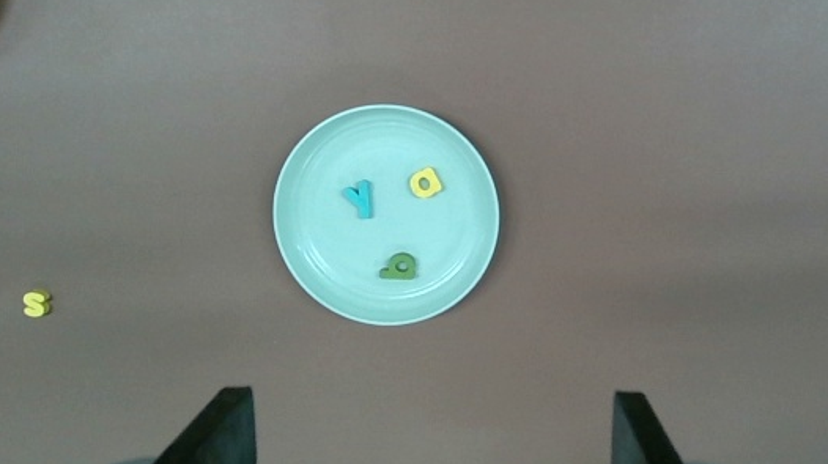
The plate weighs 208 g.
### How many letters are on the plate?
Three letters

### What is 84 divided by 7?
84 divided by 7 is 12.

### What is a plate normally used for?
It is normally used for serving or holding food.

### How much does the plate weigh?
The plate weighs 208 g.

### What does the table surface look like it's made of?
Smooth, matte brownish-grey material

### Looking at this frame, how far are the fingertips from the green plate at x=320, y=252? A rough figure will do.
About 16 inches.

